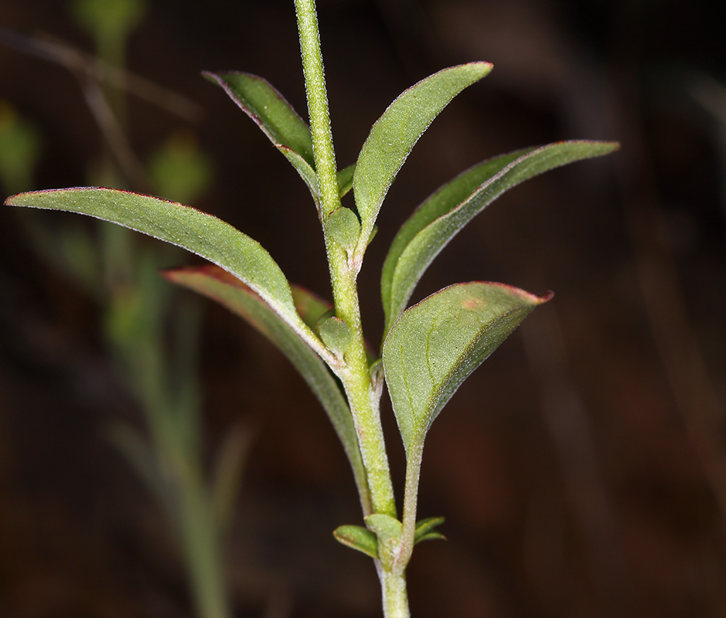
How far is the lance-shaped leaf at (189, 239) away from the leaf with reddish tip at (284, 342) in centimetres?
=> 2
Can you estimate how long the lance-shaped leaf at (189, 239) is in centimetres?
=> 3
